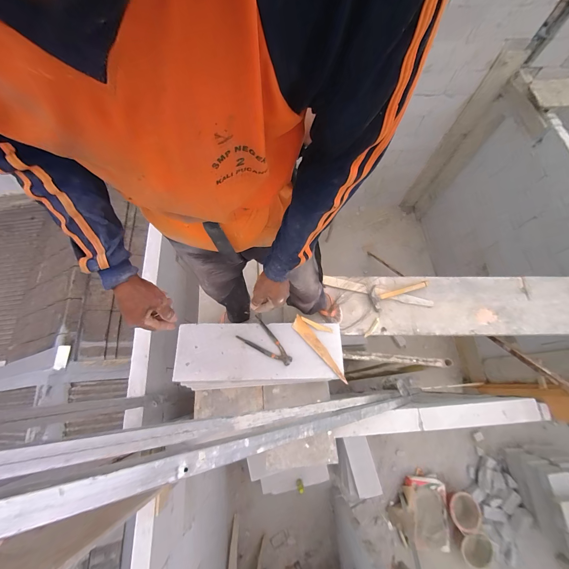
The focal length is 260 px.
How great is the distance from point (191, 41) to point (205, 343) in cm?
92.5

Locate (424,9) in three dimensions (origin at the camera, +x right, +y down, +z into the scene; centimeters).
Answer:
(9.3, -18.3, 17.2)

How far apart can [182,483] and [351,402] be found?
111.2 cm

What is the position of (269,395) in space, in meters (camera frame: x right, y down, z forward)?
(-0.072, 0.520, 1.212)

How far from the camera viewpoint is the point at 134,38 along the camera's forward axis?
14.7 cm

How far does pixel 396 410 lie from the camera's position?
131.8 centimetres

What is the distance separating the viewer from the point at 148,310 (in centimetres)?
45.8

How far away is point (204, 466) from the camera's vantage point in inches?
16.93

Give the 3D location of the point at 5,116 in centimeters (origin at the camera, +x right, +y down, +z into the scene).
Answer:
(-22.2, -13.3, 20.7)

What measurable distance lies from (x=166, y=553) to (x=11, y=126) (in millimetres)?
1837

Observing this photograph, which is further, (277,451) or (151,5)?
(277,451)

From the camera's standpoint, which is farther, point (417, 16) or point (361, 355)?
point (361, 355)

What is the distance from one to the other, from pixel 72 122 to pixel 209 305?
118.1cm

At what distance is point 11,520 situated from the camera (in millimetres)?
258

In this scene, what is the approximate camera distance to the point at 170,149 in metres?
0.234

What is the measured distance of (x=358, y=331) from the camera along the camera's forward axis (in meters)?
1.258

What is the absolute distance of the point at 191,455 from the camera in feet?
1.360

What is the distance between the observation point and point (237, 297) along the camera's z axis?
1.124 m

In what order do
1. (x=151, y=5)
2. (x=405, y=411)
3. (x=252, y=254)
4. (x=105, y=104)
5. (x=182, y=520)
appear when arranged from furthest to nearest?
(x=182, y=520) > (x=405, y=411) > (x=252, y=254) > (x=105, y=104) > (x=151, y=5)

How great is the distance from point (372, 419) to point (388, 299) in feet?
2.000

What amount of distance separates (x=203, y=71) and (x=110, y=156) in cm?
13.5

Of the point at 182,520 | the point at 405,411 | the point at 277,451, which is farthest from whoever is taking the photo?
the point at 182,520

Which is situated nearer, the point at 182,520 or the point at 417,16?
the point at 417,16
